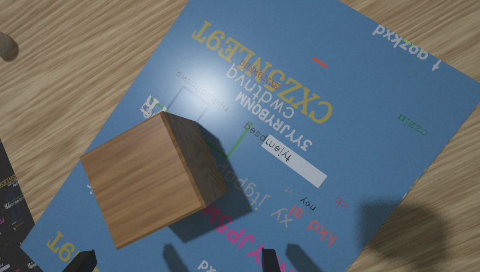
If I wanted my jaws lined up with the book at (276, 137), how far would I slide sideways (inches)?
right 1.9
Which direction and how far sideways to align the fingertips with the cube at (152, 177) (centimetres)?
left 1.0
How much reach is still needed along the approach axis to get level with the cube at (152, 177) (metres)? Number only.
0.009
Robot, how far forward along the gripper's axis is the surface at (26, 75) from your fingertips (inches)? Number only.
4.9
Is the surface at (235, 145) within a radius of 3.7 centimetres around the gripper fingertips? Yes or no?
No.
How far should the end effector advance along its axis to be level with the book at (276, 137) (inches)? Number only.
1.9
